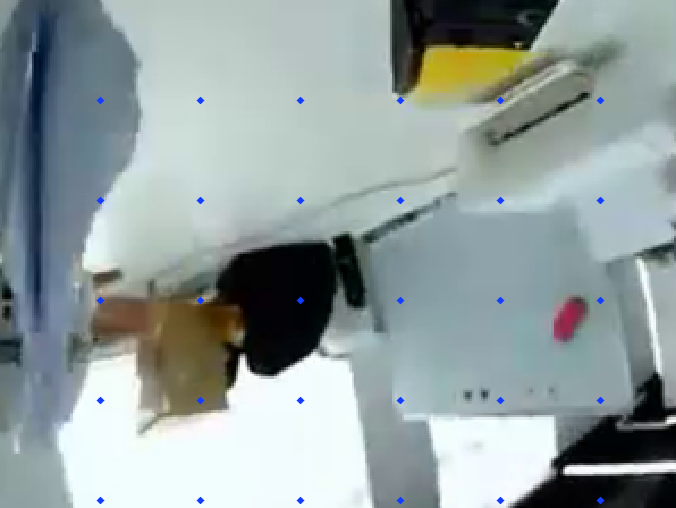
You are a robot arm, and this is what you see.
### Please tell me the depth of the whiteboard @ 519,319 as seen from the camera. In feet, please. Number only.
4.4

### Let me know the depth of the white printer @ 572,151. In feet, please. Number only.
2.6

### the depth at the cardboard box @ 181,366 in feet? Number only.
5.5

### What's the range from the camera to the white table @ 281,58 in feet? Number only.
1.9

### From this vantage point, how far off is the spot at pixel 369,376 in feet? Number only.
10.9

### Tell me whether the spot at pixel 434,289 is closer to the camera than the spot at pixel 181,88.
No.

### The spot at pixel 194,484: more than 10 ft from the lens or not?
No.

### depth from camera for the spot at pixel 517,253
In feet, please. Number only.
4.3

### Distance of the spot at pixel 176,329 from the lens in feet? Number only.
5.6

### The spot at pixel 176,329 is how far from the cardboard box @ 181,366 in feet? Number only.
0.4

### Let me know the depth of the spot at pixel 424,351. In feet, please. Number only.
5.4

